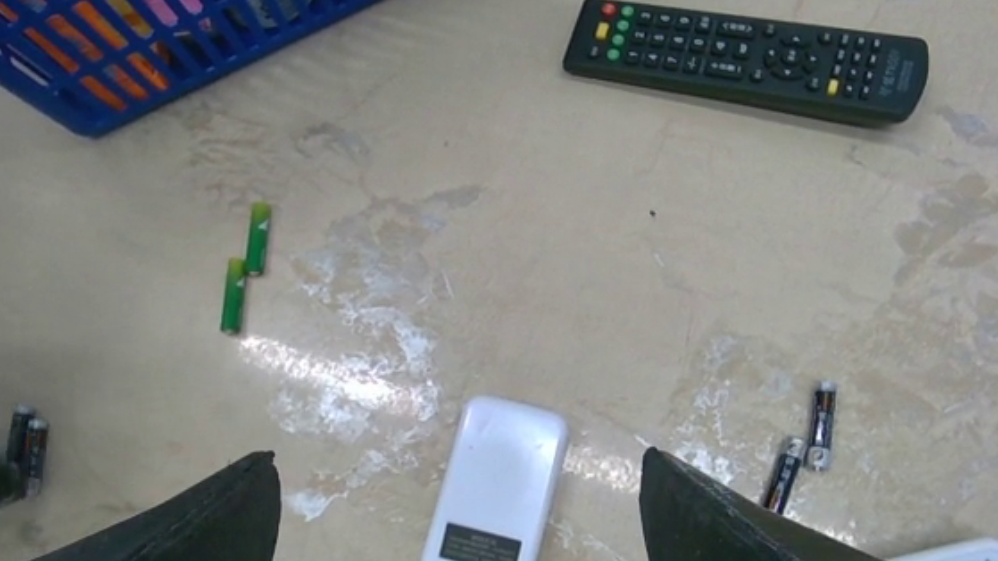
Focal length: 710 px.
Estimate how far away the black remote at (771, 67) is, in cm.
36.7
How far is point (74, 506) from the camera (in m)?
0.387
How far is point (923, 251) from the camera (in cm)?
35.6
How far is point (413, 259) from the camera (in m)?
0.395
